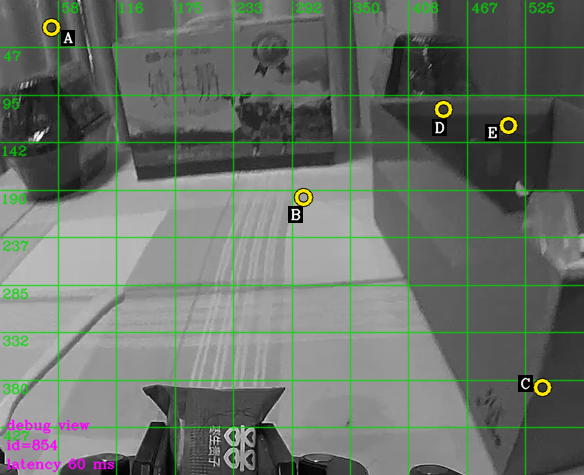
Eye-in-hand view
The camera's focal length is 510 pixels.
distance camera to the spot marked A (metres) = 1.42
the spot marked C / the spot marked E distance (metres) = 0.35
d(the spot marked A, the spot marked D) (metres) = 1.40
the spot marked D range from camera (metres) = 0.48
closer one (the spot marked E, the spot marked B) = spot marked E
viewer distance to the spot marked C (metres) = 0.21
